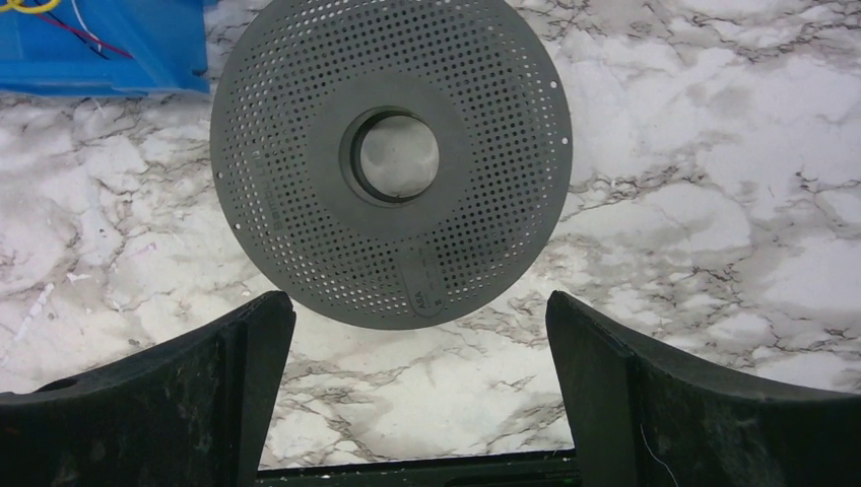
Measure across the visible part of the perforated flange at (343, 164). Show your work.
Physical span ~ 19.7 cm
Opposite edges: (212, 164), (570, 164)
Span in pixels = 570 - 212 = 358 px
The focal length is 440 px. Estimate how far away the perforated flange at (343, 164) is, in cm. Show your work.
Depth = focal length * physical span / span in pixels = 440 * 19.7 / 358 = 24.2 cm
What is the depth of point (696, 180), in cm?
30.2
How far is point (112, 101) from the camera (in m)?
0.30
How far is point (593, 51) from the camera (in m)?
0.29
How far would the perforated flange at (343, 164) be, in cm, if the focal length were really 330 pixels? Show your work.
Depth = focal length * physical span / span in pixels = 330 * 19.7 / 358 = 18.2 cm
